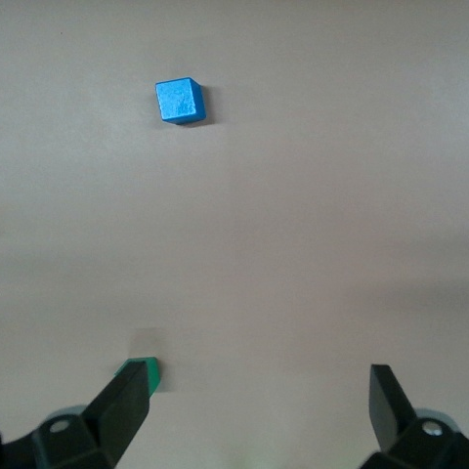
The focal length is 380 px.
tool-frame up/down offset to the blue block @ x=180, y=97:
0.203 m up
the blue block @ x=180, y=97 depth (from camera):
0.496 m
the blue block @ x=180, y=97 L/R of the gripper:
left
